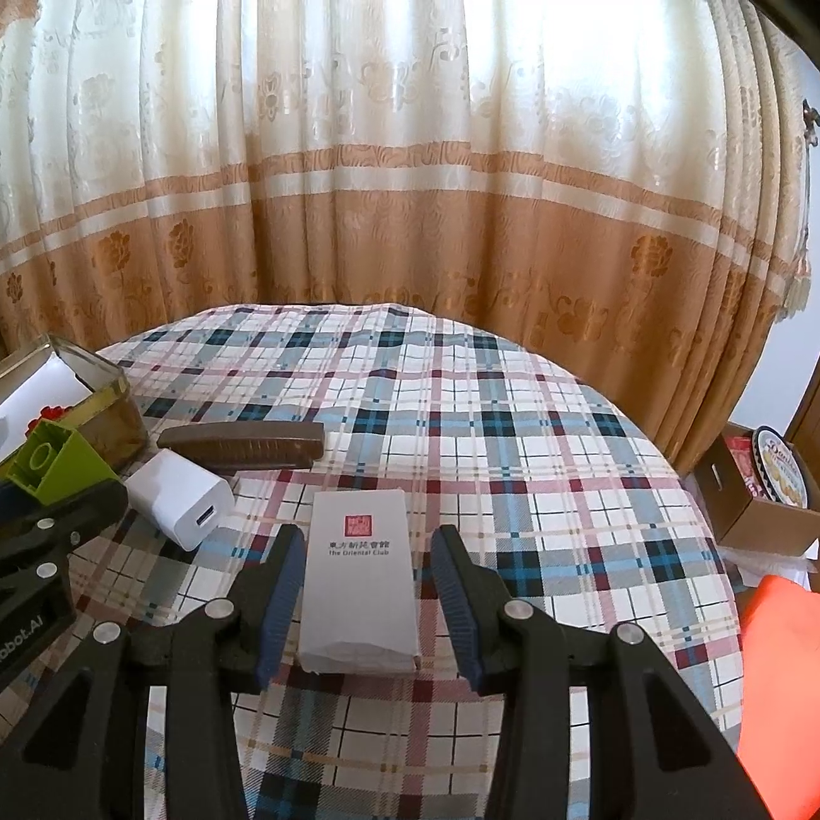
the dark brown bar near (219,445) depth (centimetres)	20.5
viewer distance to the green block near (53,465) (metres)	0.109
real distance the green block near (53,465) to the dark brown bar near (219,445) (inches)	4.0
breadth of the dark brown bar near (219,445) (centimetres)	2.7
